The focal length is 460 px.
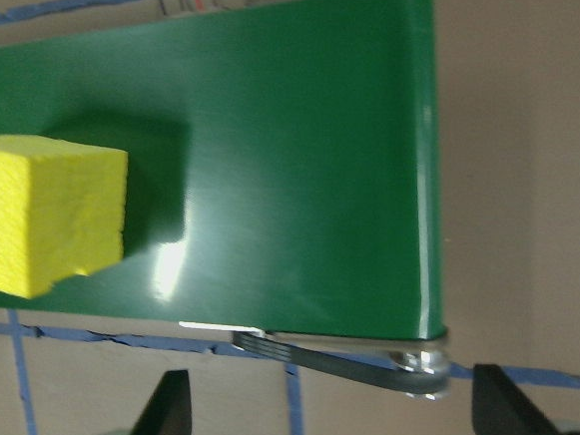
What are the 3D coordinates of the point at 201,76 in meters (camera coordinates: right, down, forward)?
(-0.042, -0.067, 0.219)

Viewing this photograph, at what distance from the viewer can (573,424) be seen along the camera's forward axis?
0.857 ft

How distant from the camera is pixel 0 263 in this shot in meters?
0.205

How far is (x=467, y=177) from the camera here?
255mm

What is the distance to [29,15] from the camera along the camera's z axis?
0.325m

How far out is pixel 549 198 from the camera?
0.801 ft

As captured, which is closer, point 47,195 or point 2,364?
point 47,195

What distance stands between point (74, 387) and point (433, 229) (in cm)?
33.0

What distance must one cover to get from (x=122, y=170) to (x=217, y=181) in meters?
0.053

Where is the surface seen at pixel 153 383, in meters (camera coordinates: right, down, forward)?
(-0.104, 0.127, 0.356)

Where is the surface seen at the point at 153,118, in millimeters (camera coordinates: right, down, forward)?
(-68, -50, 231)

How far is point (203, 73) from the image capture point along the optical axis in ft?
0.716

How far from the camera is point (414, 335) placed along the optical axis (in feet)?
0.683

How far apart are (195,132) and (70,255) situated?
83 mm

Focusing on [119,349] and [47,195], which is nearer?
[47,195]

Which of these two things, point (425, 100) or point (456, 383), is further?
point (456, 383)

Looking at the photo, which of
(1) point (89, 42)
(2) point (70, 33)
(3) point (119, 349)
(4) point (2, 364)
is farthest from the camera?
(4) point (2, 364)

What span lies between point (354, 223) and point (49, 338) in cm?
30.1

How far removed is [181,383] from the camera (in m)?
0.136

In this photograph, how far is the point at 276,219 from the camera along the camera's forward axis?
22.0cm

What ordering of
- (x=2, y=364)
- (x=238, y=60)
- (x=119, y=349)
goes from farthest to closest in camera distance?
1. (x=2, y=364)
2. (x=119, y=349)
3. (x=238, y=60)

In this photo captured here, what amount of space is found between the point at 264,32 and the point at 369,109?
0.059 metres

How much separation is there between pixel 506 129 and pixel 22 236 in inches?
9.48
